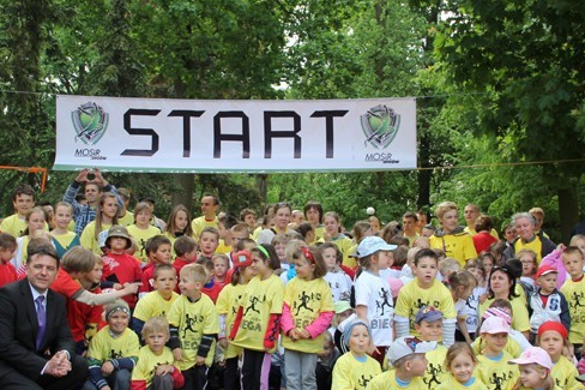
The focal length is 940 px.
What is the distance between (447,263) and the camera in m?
10.0

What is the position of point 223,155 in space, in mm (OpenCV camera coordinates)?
(-1046, -599, 14229)

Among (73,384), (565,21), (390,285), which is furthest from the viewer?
(565,21)

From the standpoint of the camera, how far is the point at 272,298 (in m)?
8.98

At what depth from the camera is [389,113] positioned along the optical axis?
14084 millimetres

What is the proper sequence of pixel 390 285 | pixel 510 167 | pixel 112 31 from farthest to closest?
pixel 112 31 > pixel 510 167 > pixel 390 285

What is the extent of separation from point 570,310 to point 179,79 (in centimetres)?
1790

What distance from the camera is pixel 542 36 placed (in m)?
13.8

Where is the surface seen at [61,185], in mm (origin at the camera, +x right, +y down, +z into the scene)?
(-6555, -273, 26530)

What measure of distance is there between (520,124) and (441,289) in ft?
17.2

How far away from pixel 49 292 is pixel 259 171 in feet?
20.7

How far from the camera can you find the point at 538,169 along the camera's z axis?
1478cm

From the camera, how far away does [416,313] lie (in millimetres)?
8712

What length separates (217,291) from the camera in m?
10.4

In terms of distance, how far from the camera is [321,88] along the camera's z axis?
85.5 ft

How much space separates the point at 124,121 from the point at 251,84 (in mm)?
11769

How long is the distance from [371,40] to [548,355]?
25120mm

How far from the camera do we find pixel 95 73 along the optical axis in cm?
2627

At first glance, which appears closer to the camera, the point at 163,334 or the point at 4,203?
the point at 163,334

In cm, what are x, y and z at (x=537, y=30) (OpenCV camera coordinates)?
(354, -237, 1374)

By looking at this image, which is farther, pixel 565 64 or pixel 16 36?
pixel 16 36

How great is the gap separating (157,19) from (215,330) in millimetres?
17251

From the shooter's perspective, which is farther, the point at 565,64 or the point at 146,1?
the point at 146,1
